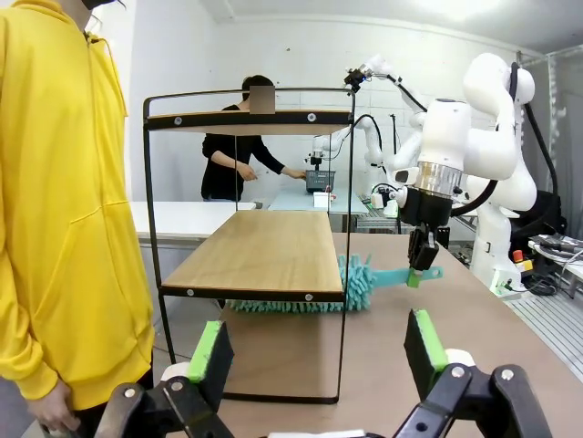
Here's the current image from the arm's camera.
### What is the Euclidean distance between the spot at pixel x=448, y=191 and the spot at pixel x=295, y=159, in feet? Tell me briefly.
Around 10.3 ft, point to point.

### The spot at pixel x=204, y=30 and the spot at pixel x=120, y=65: which is further from the camera? Answer in a sentence.
The spot at pixel x=204, y=30 sits farther back.

### Does the spot at pixel x=99, y=268 lie beyond 0.82 ft of the camera? Yes or no?
yes

### which is deeper the spot at pixel x=252, y=416 or the spot at pixel x=448, y=191
Answer in a sentence.
The farther one is the spot at pixel x=448, y=191.

### the depth at the spot at pixel x=204, y=104, in feet? Tell me briefly.
9.3 ft, roughly.

### Tell me the distance between the camera and the spot at pixel x=295, y=159. (in feet) Answer in a sentence.
I'd say 11.6 ft.

